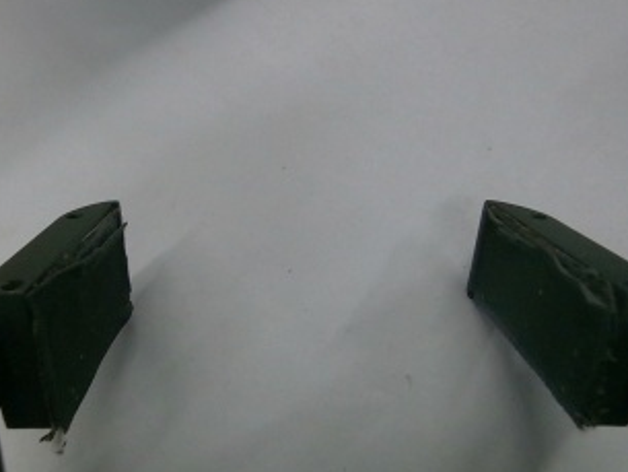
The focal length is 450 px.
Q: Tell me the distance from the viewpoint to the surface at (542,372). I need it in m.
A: 0.080 m
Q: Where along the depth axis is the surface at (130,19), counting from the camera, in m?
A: 0.145 m
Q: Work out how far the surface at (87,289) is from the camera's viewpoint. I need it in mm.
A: 74 mm
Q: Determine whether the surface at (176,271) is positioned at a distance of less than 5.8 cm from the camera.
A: no
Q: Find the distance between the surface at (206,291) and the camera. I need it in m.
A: 0.104 m
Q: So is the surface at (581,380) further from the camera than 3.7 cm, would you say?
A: yes
